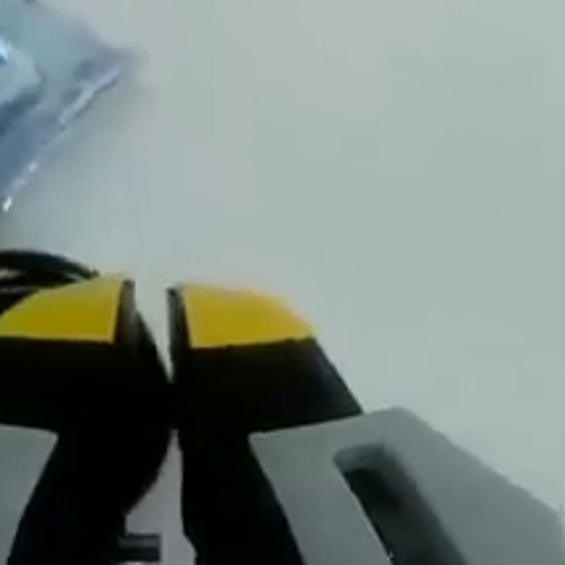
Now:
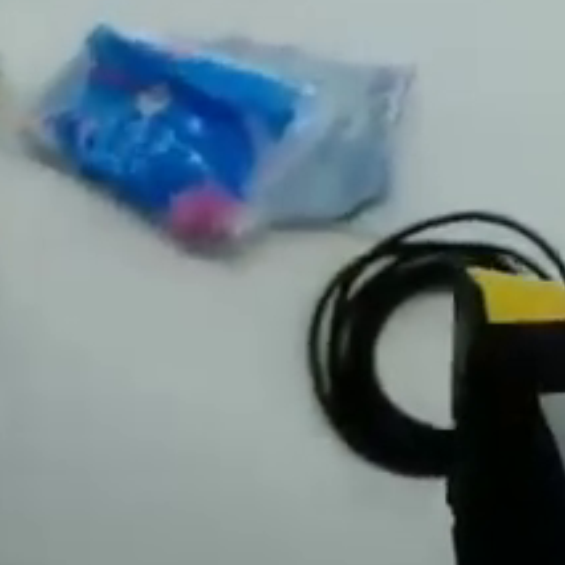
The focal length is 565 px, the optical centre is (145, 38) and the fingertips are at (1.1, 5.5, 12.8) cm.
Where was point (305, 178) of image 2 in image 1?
out of view
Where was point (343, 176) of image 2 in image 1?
out of view
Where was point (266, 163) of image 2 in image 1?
out of view
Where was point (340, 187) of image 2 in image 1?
out of view
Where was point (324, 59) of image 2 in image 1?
[70, 23]
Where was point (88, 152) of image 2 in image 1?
out of view
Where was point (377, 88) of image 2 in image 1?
[86, 70]
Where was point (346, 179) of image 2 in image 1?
out of view
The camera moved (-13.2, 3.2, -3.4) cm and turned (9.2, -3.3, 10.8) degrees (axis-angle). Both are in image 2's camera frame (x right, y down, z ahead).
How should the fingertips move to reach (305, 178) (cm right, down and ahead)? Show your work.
Same point in image 1: out of view, so can't triangulate
Estimated depth ≈ 26.4 cm
Right of the camera ≈ 7.9 cm
Down from the camera ≈ 6.9 cm
From the fingertips = (right, down, depth) - fingertips = (7.9, 6.9, 26.4) - (1.1, 5.5, 12.8) = (6.8, 1.4, 13.6) cm
If I closed now, would that point be between the fingertips? no
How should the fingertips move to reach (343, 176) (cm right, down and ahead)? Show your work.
Same point in image 1: out of view, so can't triangulate
Estimated depth ≈ 25.5 cm
Right of the camera ≈ 9.6 cm
Down from the camera ≈ 6.7 cm
From the fingertips = (right, down, depth) - fingertips = (9.6, 6.7, 25.5) - (1.1, 5.5, 12.8) = (8.5, 1.2, 12.7) cm
If I closed now, would that point be between the fingertips? no
